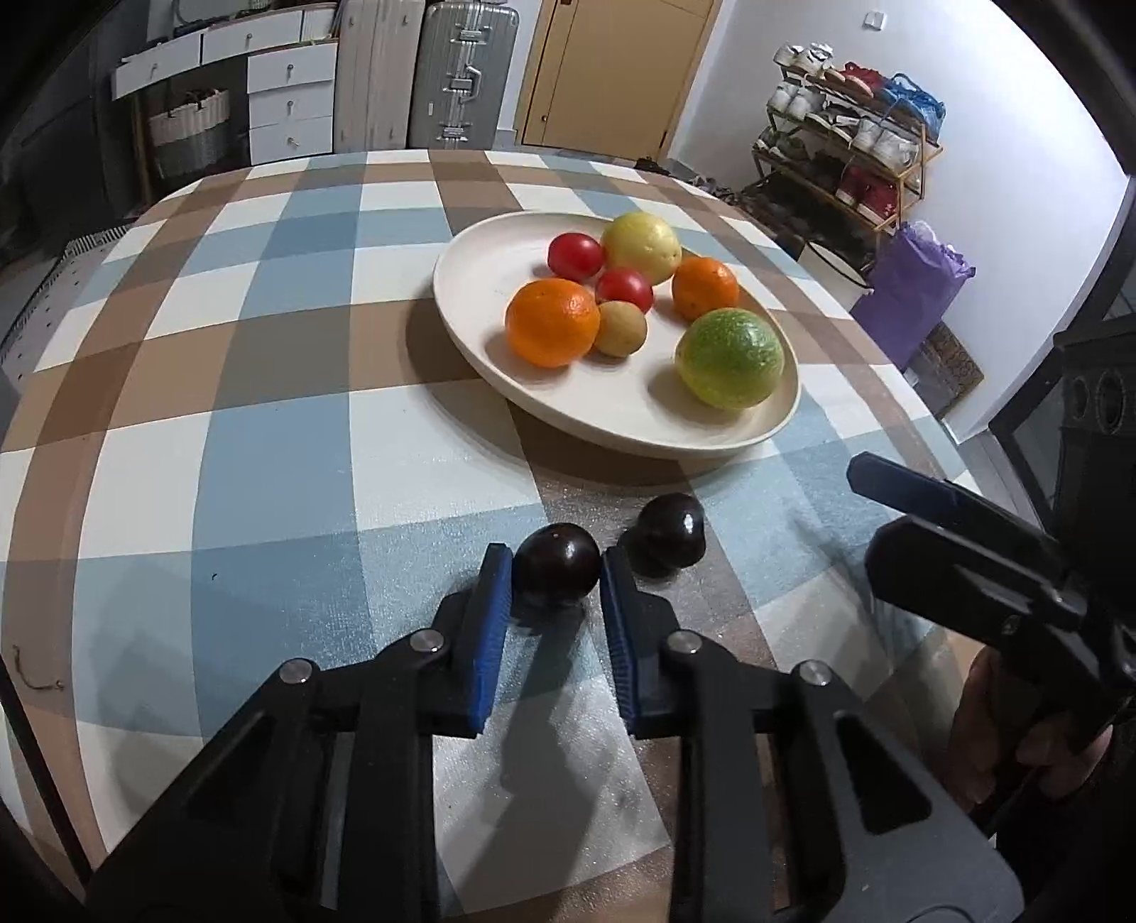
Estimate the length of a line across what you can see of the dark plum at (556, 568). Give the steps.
Real size ≈ 2.4 cm
Edge pixels: (556, 523), (556, 608)
Size in the image = 608 - 523 = 85 px
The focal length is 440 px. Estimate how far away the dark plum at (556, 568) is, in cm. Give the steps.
Distance from the camera = focal length × real size / size in the image = 440 × 2.4 / 85 = 12.4 cm
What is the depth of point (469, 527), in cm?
14.3
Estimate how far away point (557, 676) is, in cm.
11.9
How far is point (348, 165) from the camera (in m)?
0.326
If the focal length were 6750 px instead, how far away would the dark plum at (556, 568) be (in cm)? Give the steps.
Distance from the camera = focal length × real size / size in the image = 6750 × 2.4 / 85 = 190.6 cm
